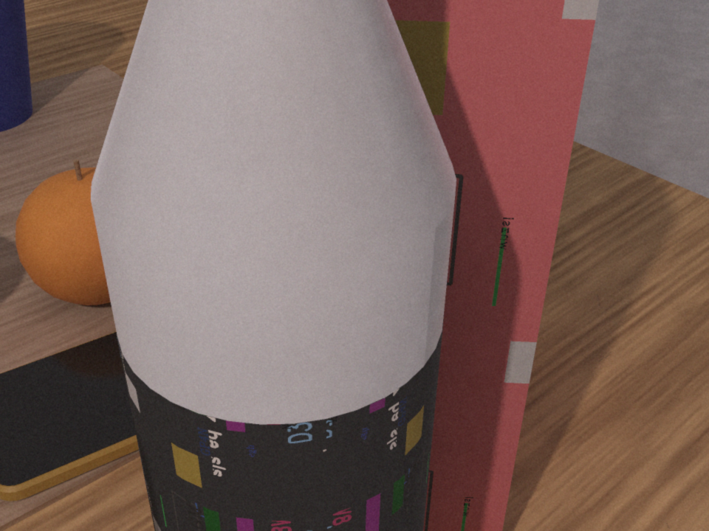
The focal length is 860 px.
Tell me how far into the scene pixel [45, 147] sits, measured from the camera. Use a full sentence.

From where the picture was taken, pixel [45, 147] is about 22.5 inches away.

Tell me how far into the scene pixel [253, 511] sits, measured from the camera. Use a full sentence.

From where the picture was taken, pixel [253, 511] is about 7.4 inches away.

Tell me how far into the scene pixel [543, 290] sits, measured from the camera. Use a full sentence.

From where the picture was taken, pixel [543, 290] is about 9.6 inches away.

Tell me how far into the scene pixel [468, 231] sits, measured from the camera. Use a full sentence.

From where the picture was taken, pixel [468, 231] is about 9.2 inches away.

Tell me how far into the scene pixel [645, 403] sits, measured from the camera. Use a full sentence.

From where the picture was taken, pixel [645, 403] is about 15.3 inches away.

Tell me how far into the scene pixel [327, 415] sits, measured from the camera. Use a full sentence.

From where the picture was taken, pixel [327, 415] is about 6.8 inches away.

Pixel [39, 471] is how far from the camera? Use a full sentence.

The distance from the camera to pixel [39, 471] comes out to 13.3 inches.

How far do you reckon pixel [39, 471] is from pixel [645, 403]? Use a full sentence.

A straight line from pixel [39, 471] to pixel [645, 403] would be 10.3 inches long.

